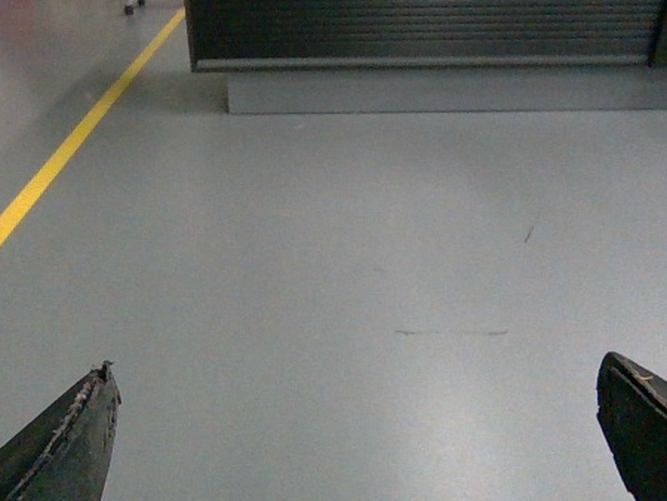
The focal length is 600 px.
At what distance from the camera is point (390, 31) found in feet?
5.494

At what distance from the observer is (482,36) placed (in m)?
1.697

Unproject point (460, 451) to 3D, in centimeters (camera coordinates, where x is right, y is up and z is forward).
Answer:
(16.8, -26.8, 80.9)

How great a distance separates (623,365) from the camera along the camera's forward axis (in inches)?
3.76

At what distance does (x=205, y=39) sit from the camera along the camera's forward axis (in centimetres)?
166.3

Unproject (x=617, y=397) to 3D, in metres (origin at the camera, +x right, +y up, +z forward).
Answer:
(0.044, -0.023, 0.096)

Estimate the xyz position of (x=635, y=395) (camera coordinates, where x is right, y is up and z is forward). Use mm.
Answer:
(44, -21, 90)

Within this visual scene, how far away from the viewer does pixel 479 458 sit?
798mm

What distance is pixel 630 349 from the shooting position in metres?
0.986

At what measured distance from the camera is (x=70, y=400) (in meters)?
0.088

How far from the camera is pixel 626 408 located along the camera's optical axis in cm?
9.3

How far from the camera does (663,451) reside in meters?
0.085
